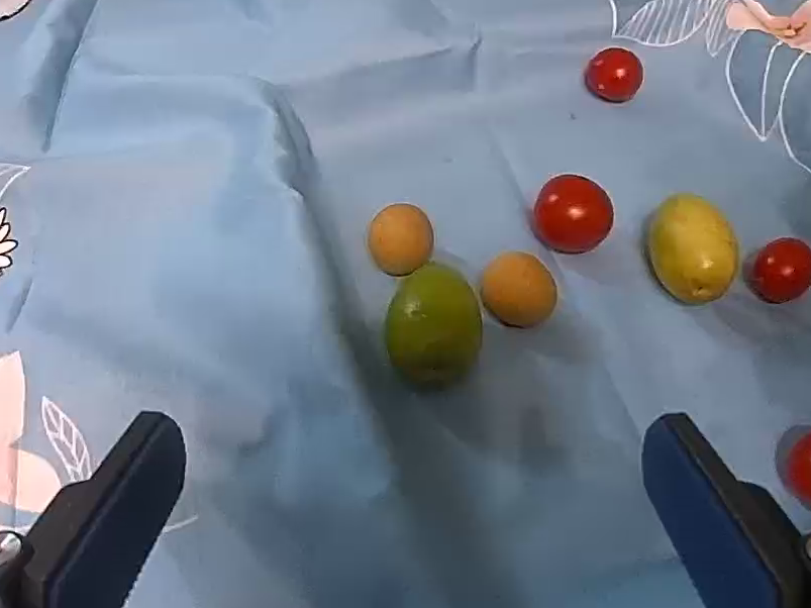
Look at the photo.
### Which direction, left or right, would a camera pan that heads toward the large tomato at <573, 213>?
right

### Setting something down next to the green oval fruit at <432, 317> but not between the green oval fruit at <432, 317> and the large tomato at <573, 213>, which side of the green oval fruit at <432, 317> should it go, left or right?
left

